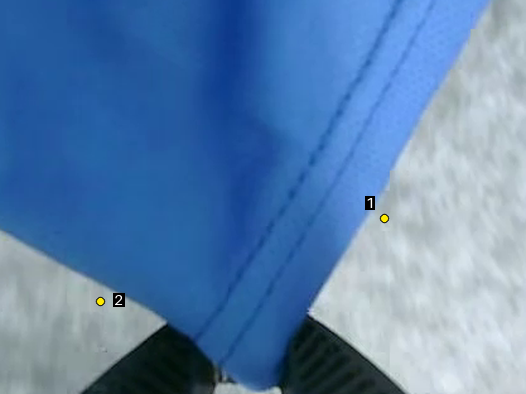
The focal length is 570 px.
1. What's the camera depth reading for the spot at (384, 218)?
I'd estimate 5.5 in.
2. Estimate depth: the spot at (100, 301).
Approximately 6.1 in.
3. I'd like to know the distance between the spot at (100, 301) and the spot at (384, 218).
approx 3.1 in
